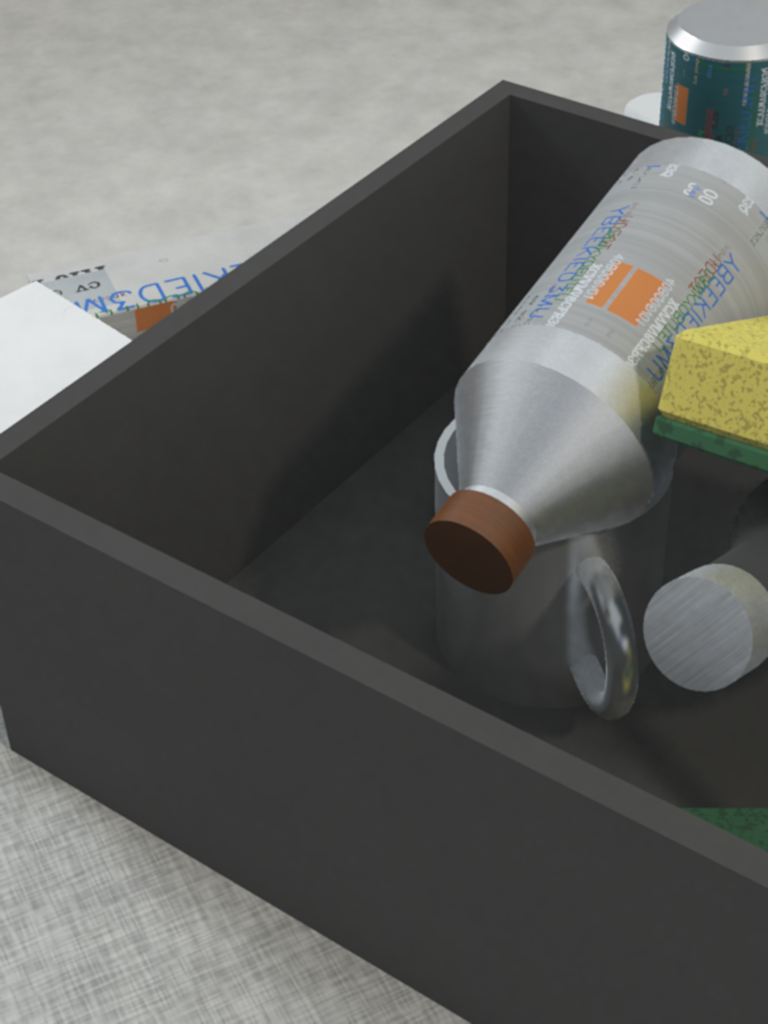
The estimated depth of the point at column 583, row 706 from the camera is 60.2 cm.
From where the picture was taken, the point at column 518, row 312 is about 54.1 cm away.
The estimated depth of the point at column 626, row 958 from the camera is 44.6 cm.
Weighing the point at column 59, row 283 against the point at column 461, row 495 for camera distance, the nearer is the point at column 461, row 495.
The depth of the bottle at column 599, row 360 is 51.4 cm.
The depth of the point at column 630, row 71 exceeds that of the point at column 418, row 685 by 220.5 cm.
